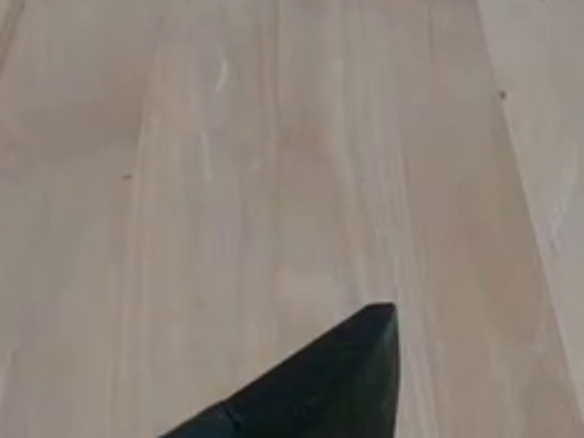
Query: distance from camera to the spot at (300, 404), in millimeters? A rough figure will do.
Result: 77
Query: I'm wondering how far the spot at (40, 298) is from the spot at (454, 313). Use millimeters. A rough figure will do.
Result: 115
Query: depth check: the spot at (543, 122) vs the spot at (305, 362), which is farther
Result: spot at (543, 122)
